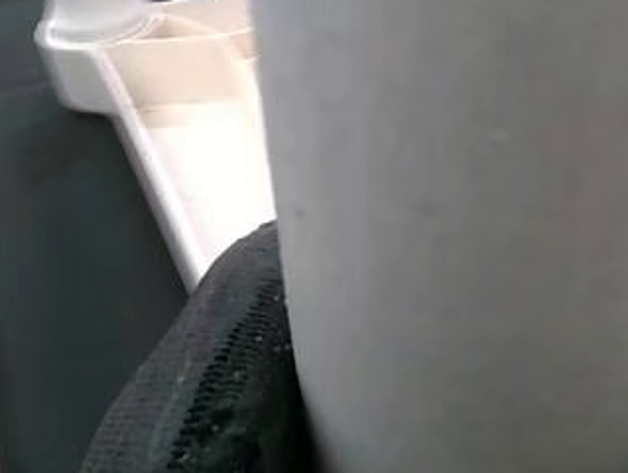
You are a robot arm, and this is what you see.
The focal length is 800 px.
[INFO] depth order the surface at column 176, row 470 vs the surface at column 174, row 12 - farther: the surface at column 174, row 12
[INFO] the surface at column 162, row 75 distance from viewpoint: 34.6 cm
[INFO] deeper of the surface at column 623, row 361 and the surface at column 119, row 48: the surface at column 119, row 48
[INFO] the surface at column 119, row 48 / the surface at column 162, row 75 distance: 2.4 cm
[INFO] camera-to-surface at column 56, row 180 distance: 33.7 cm
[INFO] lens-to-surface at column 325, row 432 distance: 6.7 cm
